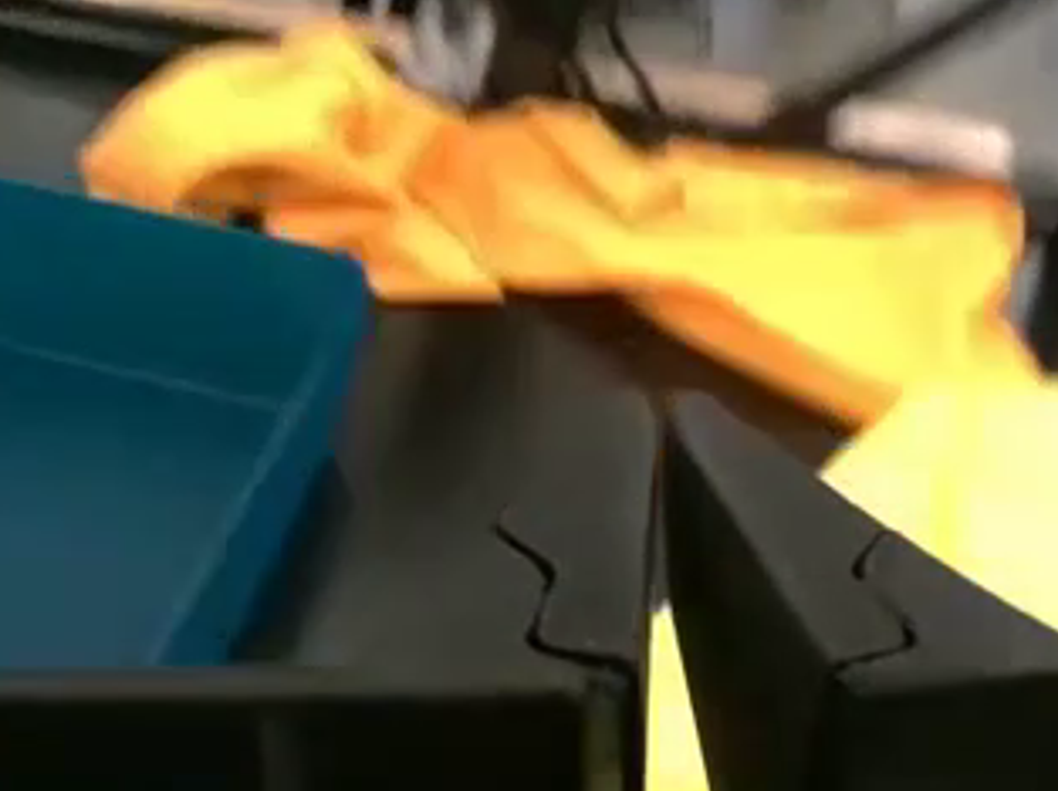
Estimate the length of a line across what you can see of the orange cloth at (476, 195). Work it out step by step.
Physical size ≈ 42.4 cm
Edge pixels: (119, 109), (1006, 324)
Size in pixels = √((1006 − 119)² + (324 − 109)²) = 913 px
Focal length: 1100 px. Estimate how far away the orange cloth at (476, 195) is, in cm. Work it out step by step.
Distance = focal length × physical size / size in pixels = 1100 × 42.4 / 913 = 51.1 cm
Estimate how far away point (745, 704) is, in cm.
7.7
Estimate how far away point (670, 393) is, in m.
0.464
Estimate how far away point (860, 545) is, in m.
0.072
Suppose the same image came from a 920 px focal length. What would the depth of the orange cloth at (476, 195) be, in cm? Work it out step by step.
Distance = focal length × physical size / size in pixels = 920 × 42.4 / 913 = 42.7 cm
